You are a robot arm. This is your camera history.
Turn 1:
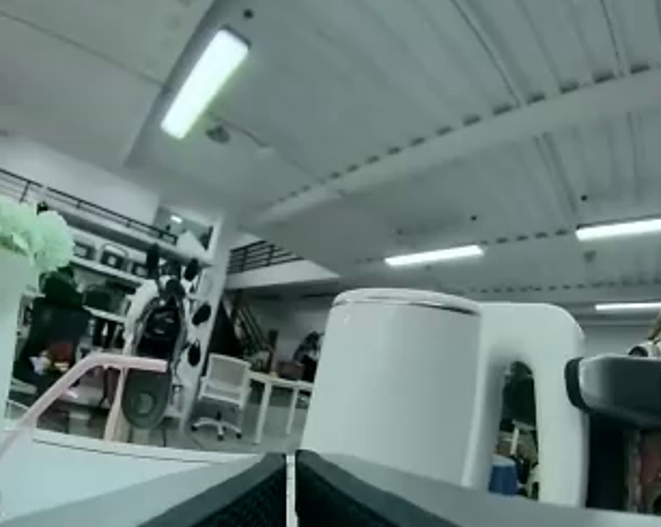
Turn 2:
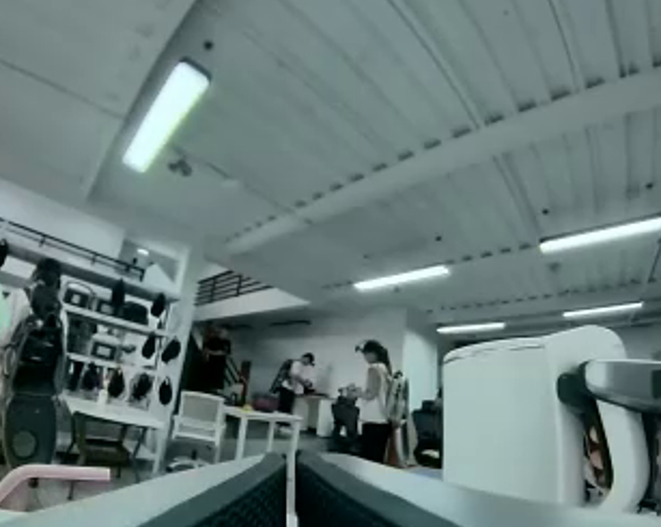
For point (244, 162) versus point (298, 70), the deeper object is point (244, 162).
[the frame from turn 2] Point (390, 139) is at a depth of 2.4 meters.
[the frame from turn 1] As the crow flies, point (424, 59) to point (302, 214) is 2.4 meters.
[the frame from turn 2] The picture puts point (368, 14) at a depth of 1.5 meters.
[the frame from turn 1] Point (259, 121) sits 2.7 meters from the camera.
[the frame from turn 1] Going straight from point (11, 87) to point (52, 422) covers 3.2 meters.
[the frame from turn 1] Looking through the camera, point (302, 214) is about 4.0 meters away.
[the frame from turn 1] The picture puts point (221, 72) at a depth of 1.7 meters.
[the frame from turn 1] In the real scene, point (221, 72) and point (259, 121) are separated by 1.0 meters, point to point.
